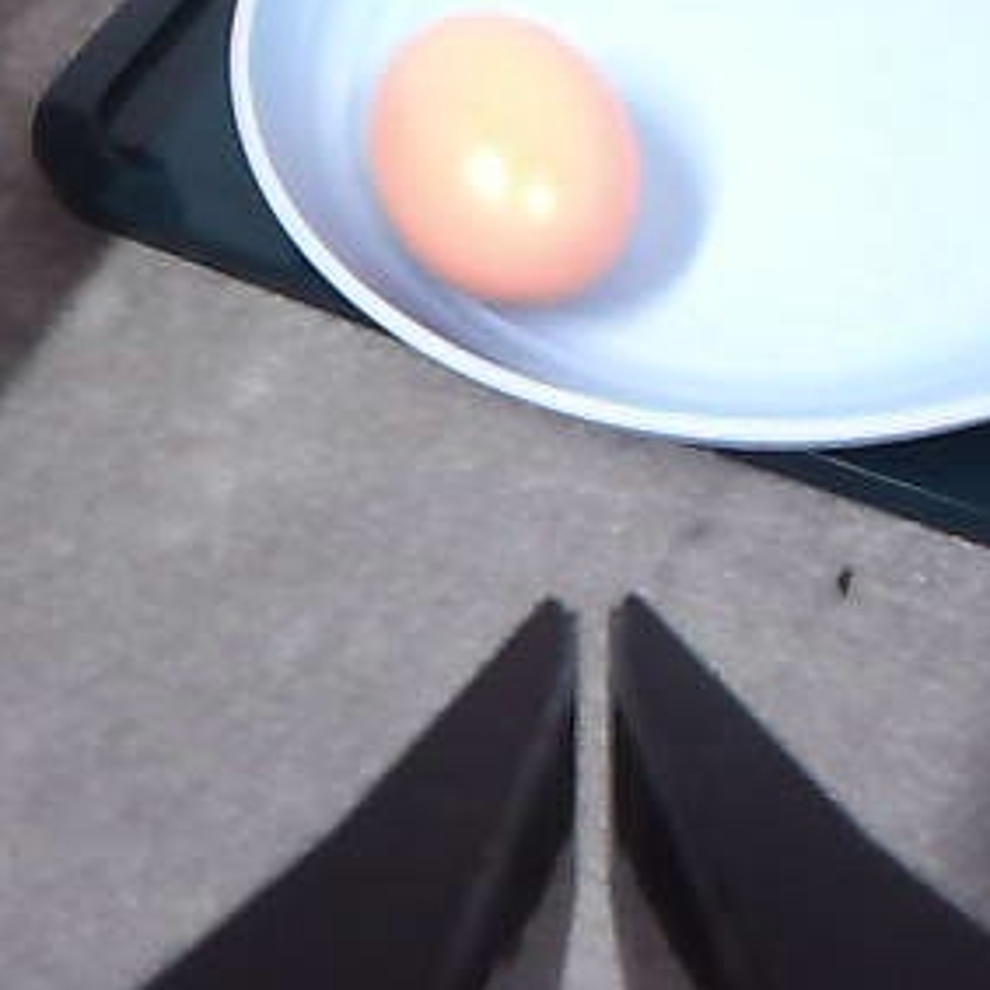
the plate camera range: 30 centimeters
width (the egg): 4 centimeters
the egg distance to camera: 25 centimeters
